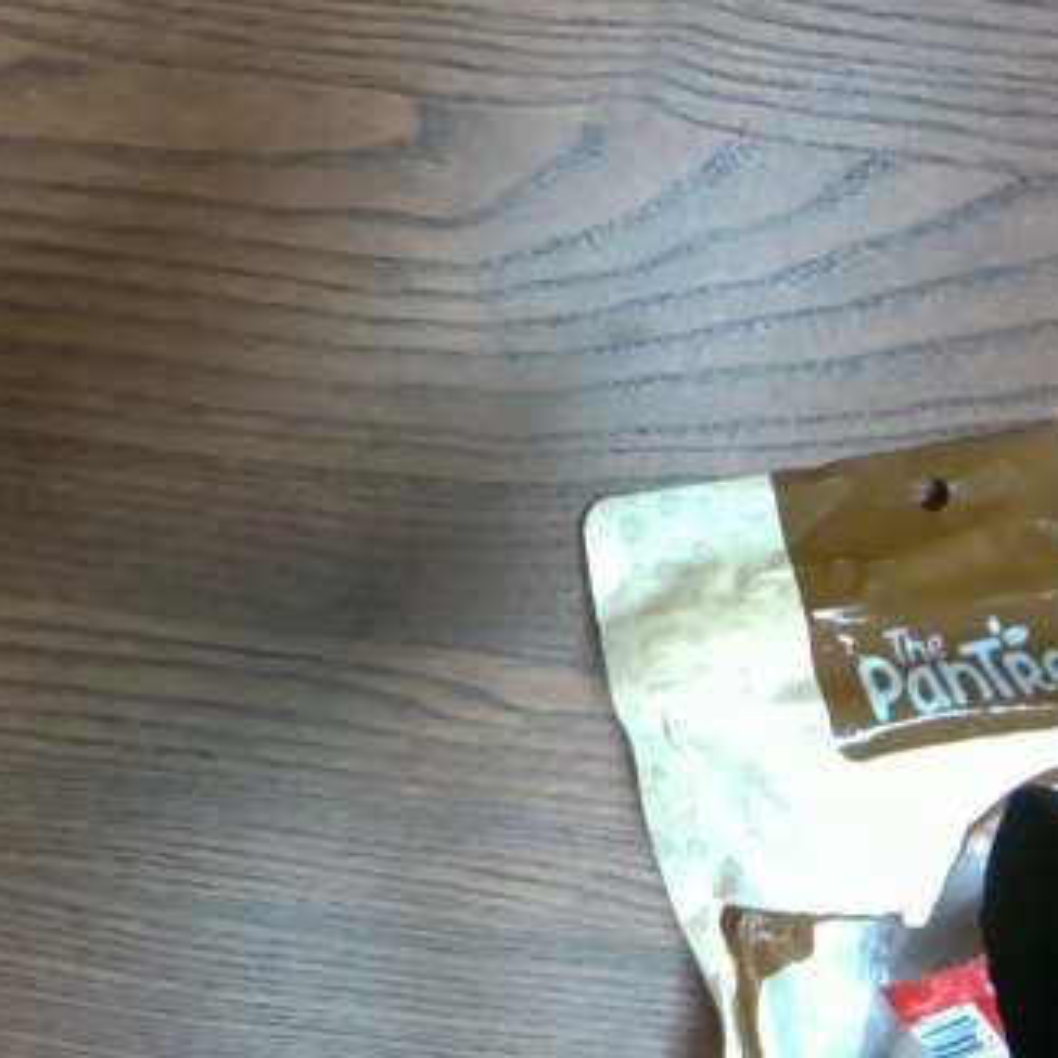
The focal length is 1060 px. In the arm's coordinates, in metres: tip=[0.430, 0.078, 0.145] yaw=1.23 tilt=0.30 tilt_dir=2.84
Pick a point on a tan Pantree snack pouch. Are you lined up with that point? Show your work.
Tan Pantree snack pouch: pixel (939, 623)
Spot straight below the gripper: (409, 516)
Offset right in the image ≈ 0.125 m
Offset up in the image ≈ -0.024 m
Image right, in the arm's axes = (cos(yaw), sin(yaw)) = (cos(1.23), sin(1.23)) = (0.334, 0.942)
Image up, in the arm's axes = (-sin(yaw), cos(yaw)) = (-0.942, 0.334)
Move = offset right · image right + offset up · image up = 0.125 · (0.334, 0.942) + (-0.024) · (-0.942, 0.334) = (0.064, 0.110) m
Goal = tip + move = (0.430, 0.078) + (0.064, 0.110) = (0.494, 0.188) m
Length of the move = √(0.064² + 0.110²) = 0.127 m
Lined up (within 0.02 m)? 0.127 ≥ 0.02, so no
